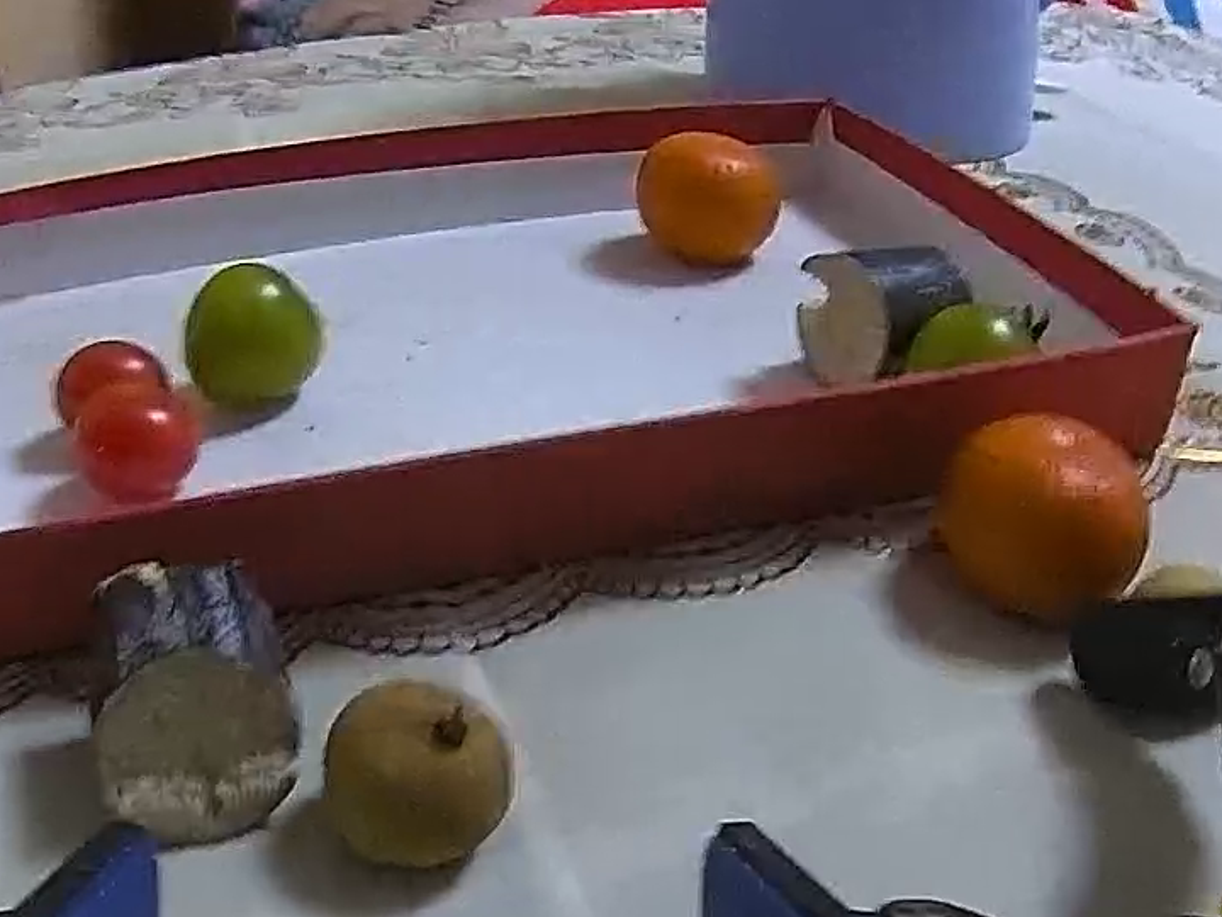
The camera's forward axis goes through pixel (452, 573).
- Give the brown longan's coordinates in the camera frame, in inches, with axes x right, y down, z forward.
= -0.1, 1.3, 7.2
